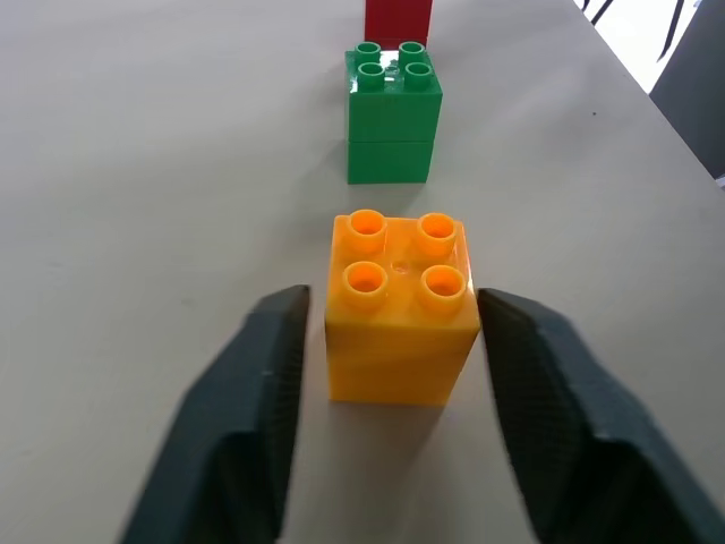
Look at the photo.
Prompt: How far is the spot at [318, 408] from me, looking through this camera?
Response: Roughly 10.8 centimetres.

Prompt: distance the spot at [178, 294] and the spot at [442, 492]
Response: Roughly 9.3 centimetres.

Prompt: Estimate the camera's range to the spot at [178, 294].
Response: Roughly 13.6 centimetres.

Prompt: What's the depth of the spot at [633, 410] in this frame?
Response: Roughly 6.4 centimetres.

